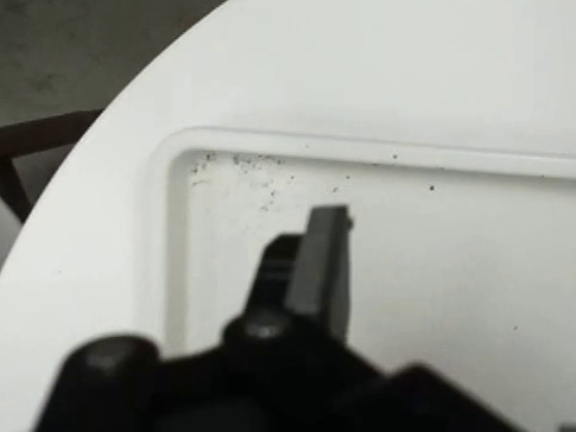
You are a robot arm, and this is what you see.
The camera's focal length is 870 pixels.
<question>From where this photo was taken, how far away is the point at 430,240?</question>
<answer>about 19.8 inches</answer>
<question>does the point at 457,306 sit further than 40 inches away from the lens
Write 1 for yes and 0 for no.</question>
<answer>0</answer>
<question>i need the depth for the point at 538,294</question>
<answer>about 19.3 inches</answer>
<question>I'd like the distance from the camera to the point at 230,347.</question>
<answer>about 4.6 inches</answer>
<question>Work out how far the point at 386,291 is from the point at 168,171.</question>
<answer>about 5.7 inches</answer>
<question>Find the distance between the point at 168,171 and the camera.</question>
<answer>about 20.2 inches</answer>
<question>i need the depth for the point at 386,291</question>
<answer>about 20.3 inches</answer>
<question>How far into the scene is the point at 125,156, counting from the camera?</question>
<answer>about 21.9 inches</answer>
